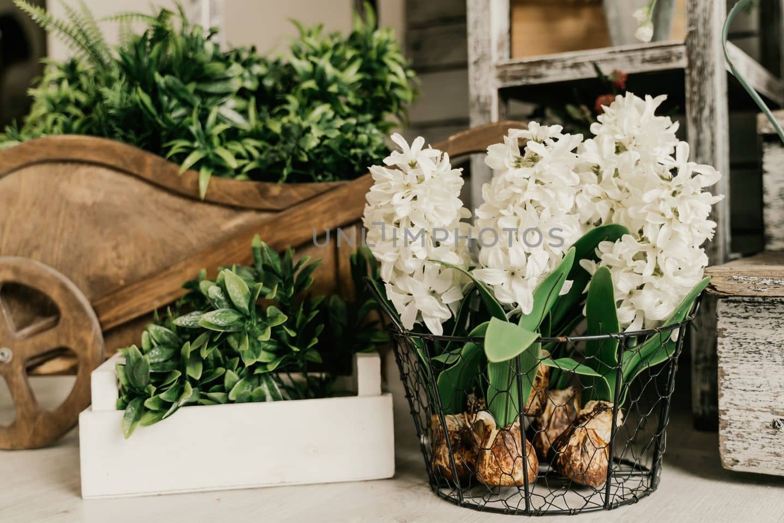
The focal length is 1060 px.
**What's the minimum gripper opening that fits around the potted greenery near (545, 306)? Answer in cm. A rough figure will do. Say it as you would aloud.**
Twenty-five centimetres.

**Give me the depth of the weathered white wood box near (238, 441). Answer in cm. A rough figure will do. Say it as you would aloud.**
Ninety centimetres.

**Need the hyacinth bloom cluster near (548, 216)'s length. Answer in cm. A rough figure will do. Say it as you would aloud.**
Twenty-seven centimetres.

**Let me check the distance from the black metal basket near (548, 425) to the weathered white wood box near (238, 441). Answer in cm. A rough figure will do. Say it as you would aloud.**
Twenty-six centimetres.

